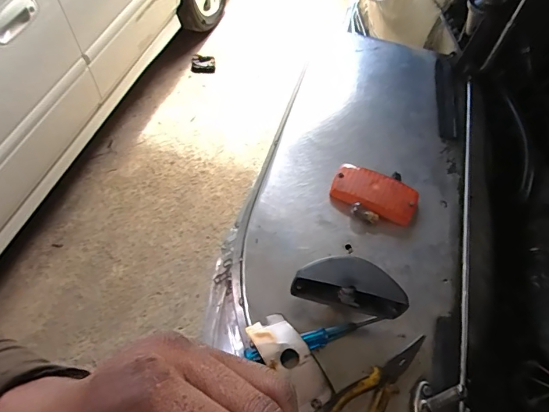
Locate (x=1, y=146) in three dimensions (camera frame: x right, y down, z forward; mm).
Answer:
(-820, -178, 1255)

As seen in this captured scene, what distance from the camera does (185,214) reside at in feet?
5.631

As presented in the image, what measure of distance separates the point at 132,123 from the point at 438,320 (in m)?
1.917

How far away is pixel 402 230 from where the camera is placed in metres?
0.593

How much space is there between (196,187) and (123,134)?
52.8 centimetres

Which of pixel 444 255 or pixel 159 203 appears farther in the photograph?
pixel 159 203

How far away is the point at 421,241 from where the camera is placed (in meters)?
0.586

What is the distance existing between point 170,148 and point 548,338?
1.705m

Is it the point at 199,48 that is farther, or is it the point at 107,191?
the point at 199,48

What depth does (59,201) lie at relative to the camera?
173.3 centimetres

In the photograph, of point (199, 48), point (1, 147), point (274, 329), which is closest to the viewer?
point (274, 329)

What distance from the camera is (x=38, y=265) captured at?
62.03 inches

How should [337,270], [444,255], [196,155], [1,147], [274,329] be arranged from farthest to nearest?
[196,155] > [1,147] > [444,255] > [274,329] > [337,270]

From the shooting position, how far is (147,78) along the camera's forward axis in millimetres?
2253

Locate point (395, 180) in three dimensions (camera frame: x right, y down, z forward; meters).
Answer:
(0.195, -0.042, 0.625)

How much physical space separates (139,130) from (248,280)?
5.588 feet

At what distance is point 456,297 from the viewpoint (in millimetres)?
539

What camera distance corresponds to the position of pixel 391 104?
0.748 meters

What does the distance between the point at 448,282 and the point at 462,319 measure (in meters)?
0.054

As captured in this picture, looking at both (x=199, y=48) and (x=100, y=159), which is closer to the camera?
(x=100, y=159)

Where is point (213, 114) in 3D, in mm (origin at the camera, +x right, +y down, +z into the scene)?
(-323, -484, 2128)

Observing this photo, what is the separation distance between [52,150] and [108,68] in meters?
0.404

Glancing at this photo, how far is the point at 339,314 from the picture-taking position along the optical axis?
20.68 inches
